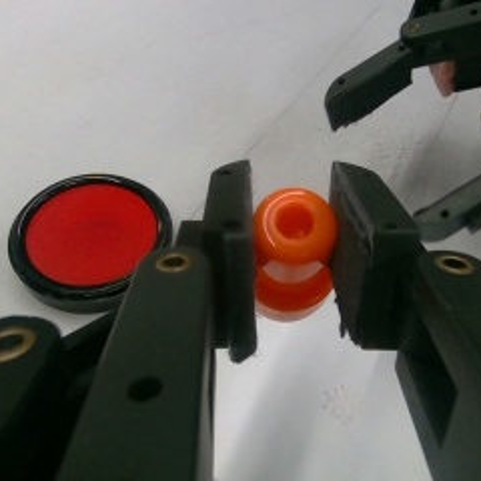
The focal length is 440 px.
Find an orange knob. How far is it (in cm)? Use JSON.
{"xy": [293, 215], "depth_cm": 10.4}
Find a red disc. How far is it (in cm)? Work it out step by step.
Pixel: (91, 237)
Edges: (27, 235), (155, 235)
Apparent size = 155 - 27 = 128 px
Real size: about 5.4 cm
Depth = focal length * real size / apparent size = 440 * 5.4 / 128 = 18.6 cm
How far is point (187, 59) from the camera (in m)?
0.29
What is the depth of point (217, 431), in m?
0.16
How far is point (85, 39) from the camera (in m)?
0.29
